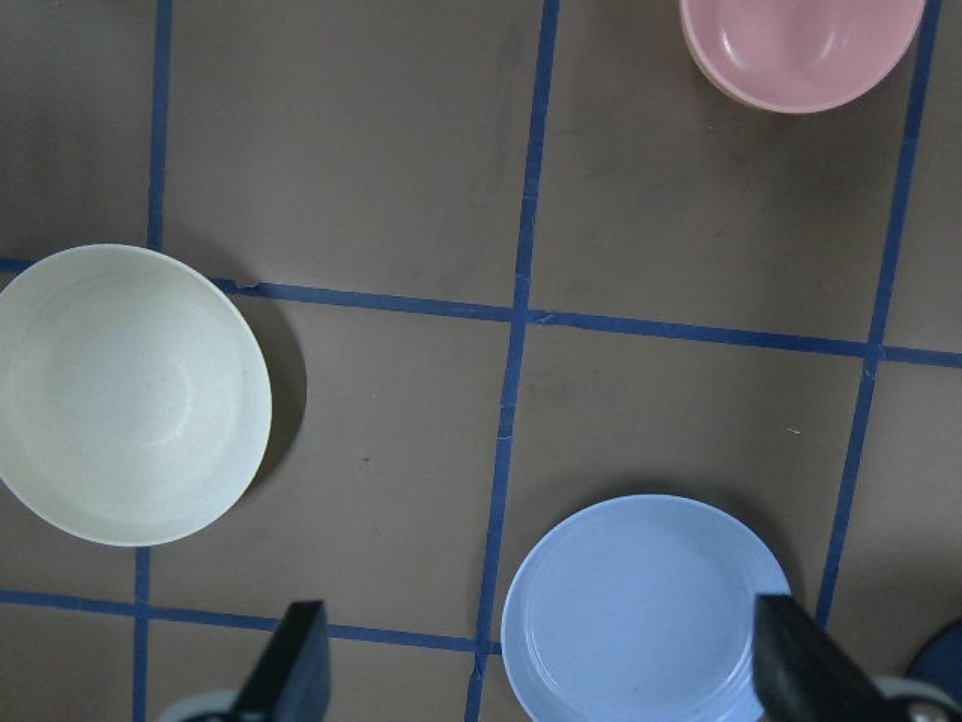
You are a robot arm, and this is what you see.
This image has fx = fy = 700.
which way does the blue plate at (x=629, y=608) need to move to get to the pink plate at (x=786, y=56)? left or right?
right
quick one: in the image, would the blue plate at (x=629, y=608) go down or up to get to the pink plate at (x=786, y=56)?
up
